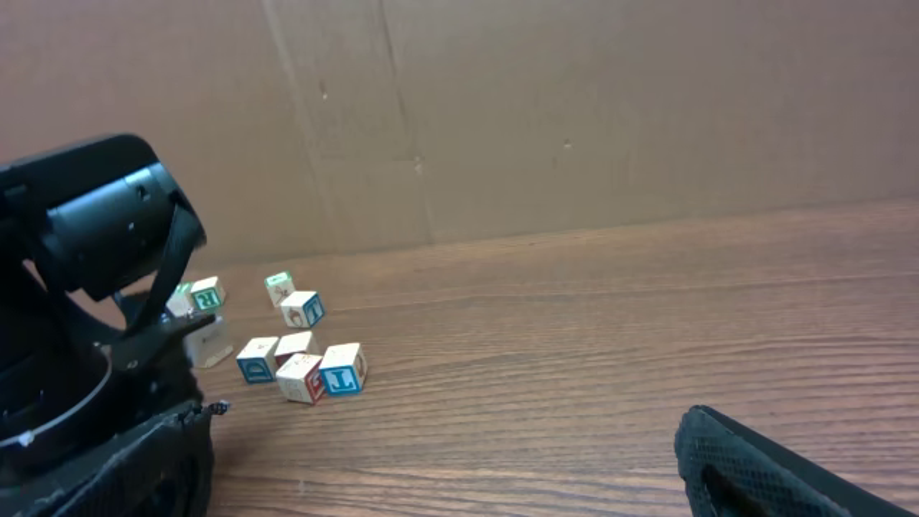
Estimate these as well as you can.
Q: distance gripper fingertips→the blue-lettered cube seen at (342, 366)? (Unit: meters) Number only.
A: 0.310
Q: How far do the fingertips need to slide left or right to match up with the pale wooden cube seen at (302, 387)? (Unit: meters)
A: left: 0.129
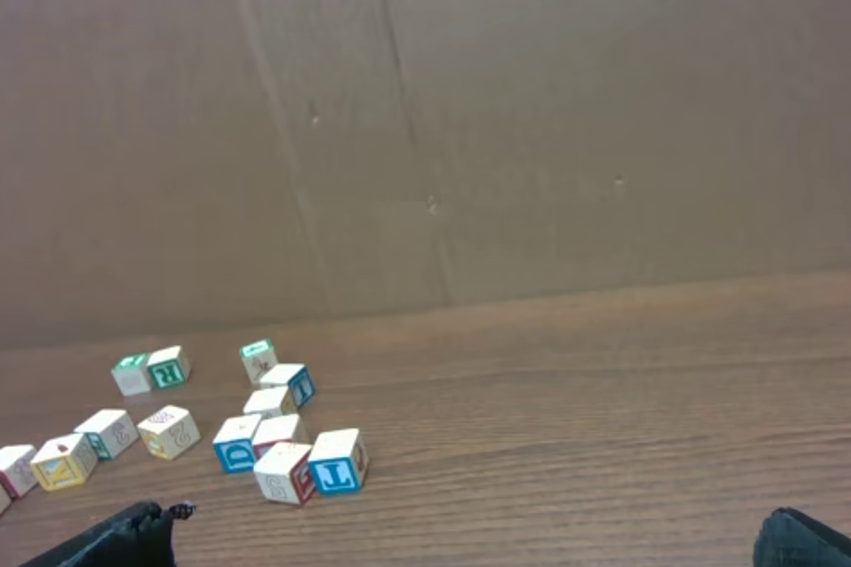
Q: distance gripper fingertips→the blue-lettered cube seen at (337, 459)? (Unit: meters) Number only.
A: 0.310
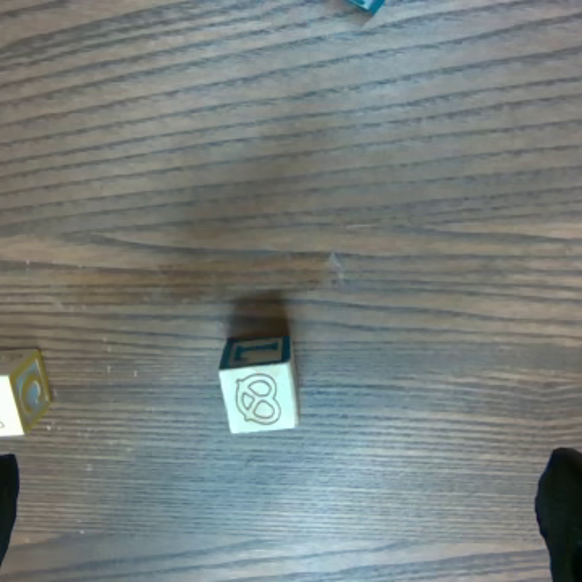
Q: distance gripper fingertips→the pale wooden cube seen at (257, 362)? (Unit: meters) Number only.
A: 0.117
